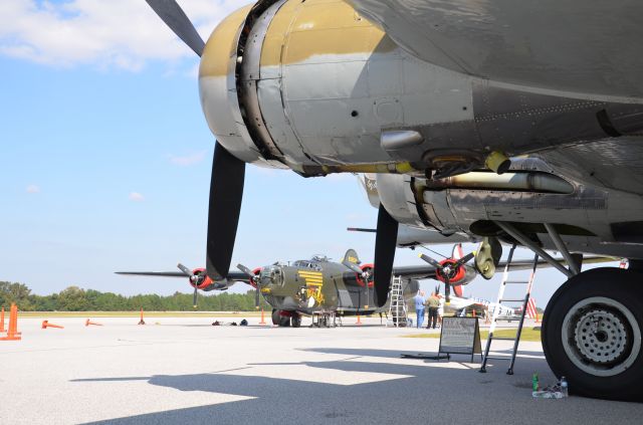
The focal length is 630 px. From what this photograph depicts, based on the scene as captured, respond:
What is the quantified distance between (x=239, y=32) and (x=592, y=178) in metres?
3.70

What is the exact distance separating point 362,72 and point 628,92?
1.71m

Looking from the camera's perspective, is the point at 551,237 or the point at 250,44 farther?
the point at 551,237

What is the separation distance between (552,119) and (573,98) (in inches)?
8.0

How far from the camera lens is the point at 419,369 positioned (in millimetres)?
9711

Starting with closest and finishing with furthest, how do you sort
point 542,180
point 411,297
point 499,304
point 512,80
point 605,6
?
point 605,6, point 512,80, point 542,180, point 499,304, point 411,297

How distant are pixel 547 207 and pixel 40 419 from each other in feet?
19.3

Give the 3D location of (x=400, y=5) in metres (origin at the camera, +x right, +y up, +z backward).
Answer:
(0.40, 1.05, -3.19)

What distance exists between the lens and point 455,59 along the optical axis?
3666 mm

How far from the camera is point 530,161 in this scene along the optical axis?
748 centimetres

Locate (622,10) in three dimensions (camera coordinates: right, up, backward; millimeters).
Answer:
(1327, 891, -2764)

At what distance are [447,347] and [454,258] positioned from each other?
13.8 m

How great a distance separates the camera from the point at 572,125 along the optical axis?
154 inches

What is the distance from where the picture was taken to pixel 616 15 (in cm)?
280

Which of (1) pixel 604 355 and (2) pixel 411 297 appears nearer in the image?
(1) pixel 604 355

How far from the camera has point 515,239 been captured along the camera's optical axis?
28.9ft

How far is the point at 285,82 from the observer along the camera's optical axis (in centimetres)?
470

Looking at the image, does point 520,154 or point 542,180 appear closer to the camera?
point 520,154

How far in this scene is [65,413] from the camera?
557 centimetres

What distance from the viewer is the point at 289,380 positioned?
8.12 metres

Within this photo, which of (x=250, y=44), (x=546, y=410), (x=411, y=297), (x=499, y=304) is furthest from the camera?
(x=411, y=297)

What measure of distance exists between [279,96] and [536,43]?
2.10 meters

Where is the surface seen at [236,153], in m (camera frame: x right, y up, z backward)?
(-0.73, 0.51, -5.39)
